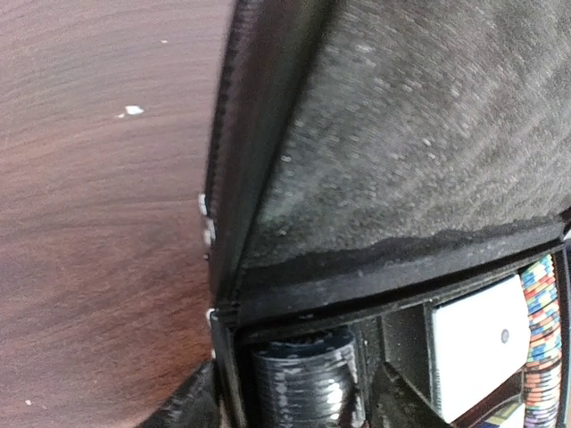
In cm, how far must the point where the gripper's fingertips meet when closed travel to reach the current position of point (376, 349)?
5.8

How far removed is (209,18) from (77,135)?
10.2cm

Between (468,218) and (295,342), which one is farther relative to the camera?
(468,218)

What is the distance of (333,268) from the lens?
101 millimetres

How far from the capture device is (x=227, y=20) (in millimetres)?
150

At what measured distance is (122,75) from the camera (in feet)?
0.397

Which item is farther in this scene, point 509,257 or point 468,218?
point 509,257

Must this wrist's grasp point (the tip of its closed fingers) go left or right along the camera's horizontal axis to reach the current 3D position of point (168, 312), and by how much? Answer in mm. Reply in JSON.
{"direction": "left", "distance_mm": 52}

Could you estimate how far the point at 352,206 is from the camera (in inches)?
3.20

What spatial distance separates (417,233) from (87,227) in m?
0.133

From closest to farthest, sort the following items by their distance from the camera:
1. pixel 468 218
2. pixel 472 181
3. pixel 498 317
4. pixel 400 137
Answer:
pixel 400 137
pixel 472 181
pixel 468 218
pixel 498 317

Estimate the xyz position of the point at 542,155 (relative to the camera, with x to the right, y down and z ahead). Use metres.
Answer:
(0.100, -0.027, 0.090)

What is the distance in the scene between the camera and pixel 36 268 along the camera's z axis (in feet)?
0.302

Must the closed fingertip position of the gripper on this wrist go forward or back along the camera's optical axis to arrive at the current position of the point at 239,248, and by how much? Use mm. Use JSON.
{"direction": "back", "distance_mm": 18}

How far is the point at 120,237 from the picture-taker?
0.109 m

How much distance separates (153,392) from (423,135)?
0.431ft

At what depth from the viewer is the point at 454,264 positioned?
0.404 feet

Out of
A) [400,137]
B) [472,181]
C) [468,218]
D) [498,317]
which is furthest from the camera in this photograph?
[498,317]

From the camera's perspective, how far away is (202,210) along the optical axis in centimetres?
12.5

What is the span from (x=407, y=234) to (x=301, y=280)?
0.044m

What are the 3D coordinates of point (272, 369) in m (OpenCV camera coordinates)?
(-0.007, 0.046, 0.087)

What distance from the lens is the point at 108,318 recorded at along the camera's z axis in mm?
101

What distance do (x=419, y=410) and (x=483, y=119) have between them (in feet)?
0.250

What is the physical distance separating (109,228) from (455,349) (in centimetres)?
17.0

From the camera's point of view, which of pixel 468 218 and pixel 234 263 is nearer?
pixel 234 263

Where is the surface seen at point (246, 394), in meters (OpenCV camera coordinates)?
(-0.016, 0.059, 0.091)

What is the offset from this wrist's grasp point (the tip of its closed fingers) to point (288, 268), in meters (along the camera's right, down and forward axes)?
(-0.003, -0.038, 0.003)
